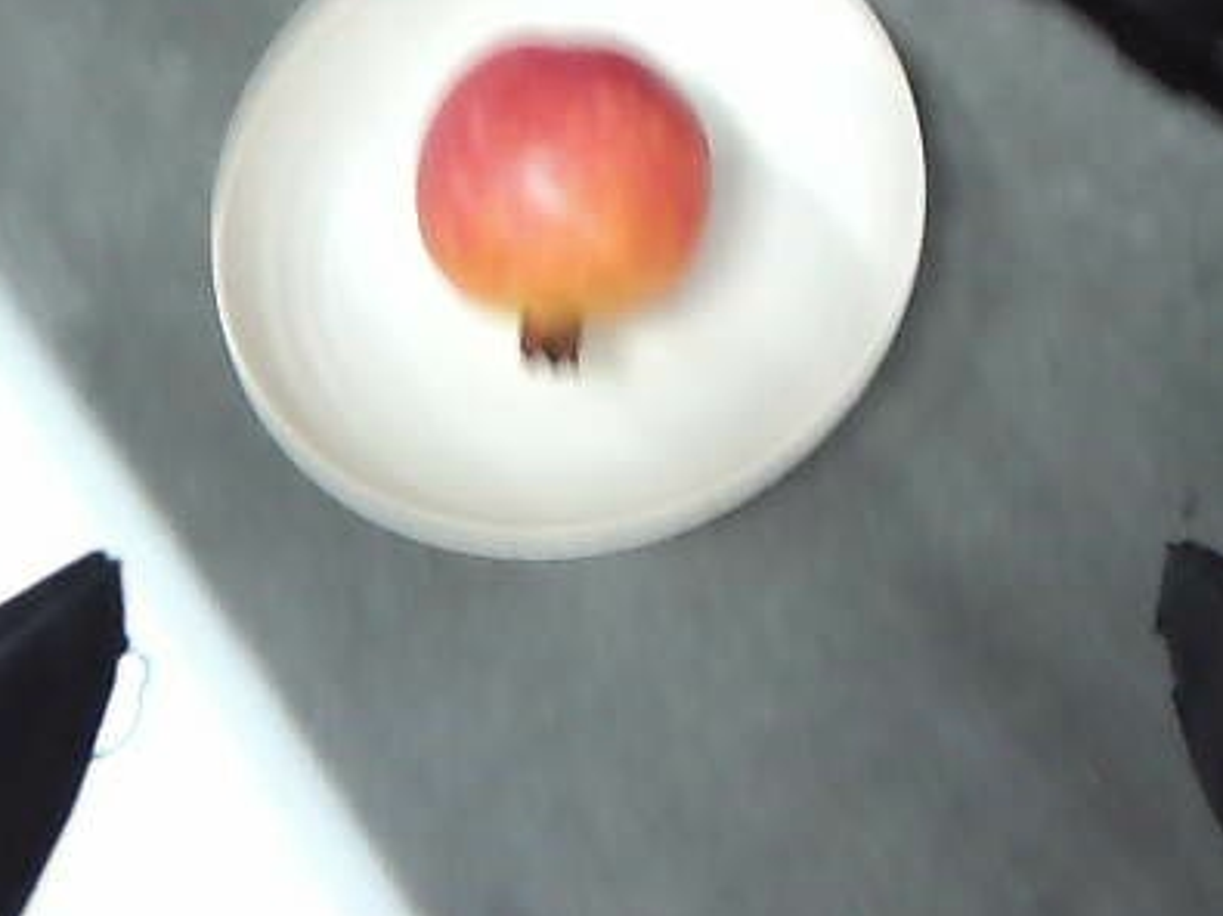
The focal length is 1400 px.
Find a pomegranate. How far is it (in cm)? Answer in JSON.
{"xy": [565, 171], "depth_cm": 34.0}
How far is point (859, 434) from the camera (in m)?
0.375
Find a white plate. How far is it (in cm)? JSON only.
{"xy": [391, 385], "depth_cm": 39.1}
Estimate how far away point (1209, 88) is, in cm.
38.9
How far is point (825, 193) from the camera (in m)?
0.398
